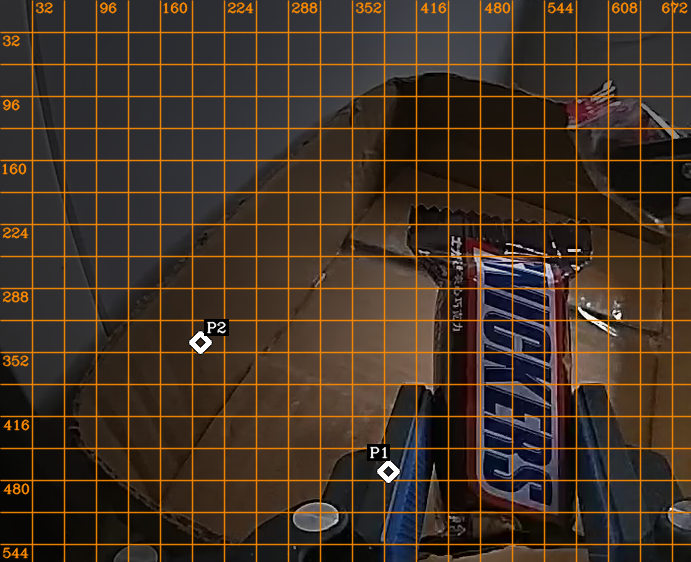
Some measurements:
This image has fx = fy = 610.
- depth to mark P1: 9.5 cm
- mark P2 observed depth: 19.8 cm
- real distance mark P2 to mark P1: 11.7 cm
